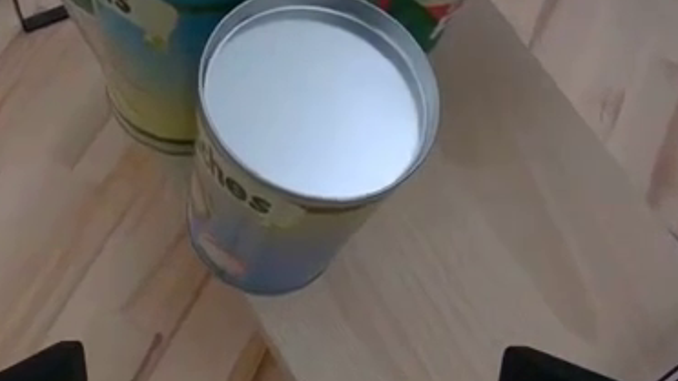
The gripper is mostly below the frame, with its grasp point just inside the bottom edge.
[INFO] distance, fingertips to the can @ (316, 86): 3.6 in
